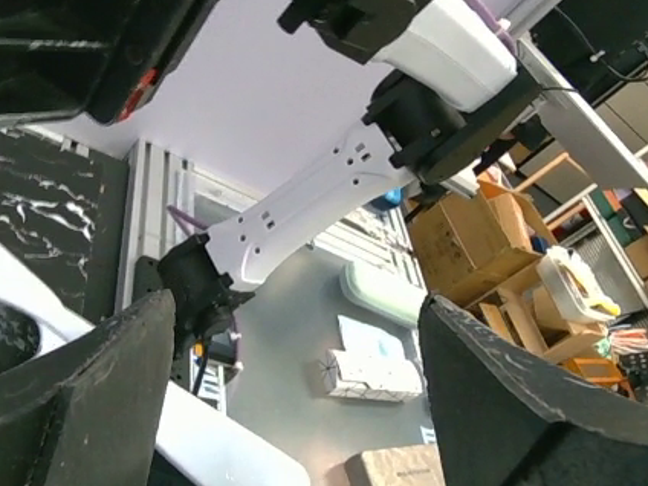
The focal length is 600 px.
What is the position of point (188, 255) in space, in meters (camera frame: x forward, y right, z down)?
(0.561, -0.129, 0.012)

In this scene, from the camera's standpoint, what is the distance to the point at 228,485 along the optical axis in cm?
14.3

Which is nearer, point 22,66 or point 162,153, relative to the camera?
point 22,66

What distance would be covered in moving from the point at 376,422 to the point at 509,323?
6.593 feet

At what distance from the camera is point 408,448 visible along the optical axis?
30.09 inches

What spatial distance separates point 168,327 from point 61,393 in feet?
0.207

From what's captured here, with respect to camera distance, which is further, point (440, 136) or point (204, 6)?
point (440, 136)

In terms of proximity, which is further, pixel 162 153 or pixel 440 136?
pixel 162 153

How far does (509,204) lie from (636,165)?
1738mm

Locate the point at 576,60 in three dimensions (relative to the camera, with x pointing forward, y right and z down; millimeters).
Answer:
(930, 393, -284)

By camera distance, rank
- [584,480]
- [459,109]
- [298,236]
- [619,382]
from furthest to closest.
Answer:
1. [619,382]
2. [298,236]
3. [459,109]
4. [584,480]

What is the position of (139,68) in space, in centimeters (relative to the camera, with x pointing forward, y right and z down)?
(15.7, -5.0, -4.7)

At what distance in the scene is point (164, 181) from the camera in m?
0.817

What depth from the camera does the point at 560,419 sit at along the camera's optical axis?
0.245ft

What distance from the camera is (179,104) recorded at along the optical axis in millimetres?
804

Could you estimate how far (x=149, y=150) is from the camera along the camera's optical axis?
83.4cm

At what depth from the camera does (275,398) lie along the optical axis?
722 millimetres

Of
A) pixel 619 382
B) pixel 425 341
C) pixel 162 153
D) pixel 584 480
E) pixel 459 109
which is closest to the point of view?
pixel 584 480

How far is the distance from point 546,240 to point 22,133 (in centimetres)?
259.7

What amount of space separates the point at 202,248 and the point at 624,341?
320.1cm

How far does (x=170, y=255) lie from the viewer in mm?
567

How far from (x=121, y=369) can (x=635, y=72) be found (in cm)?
97.8

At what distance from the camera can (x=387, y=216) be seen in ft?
3.930
